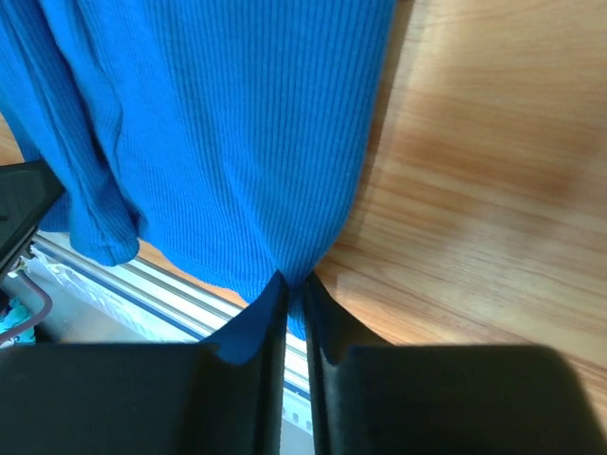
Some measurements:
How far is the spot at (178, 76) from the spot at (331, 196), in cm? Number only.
5.5
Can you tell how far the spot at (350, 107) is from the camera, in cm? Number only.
9.0
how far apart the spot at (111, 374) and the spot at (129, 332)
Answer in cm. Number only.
37.0
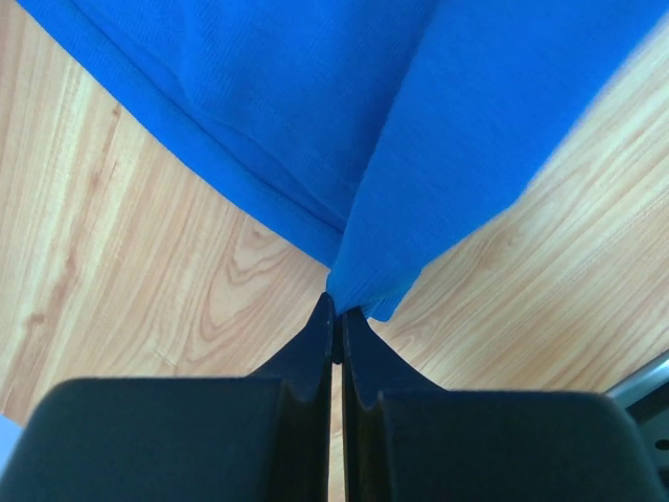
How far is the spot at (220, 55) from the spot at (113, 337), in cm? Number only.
17.3
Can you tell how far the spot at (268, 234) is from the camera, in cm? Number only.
18.6
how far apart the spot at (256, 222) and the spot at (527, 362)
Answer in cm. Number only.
13.8
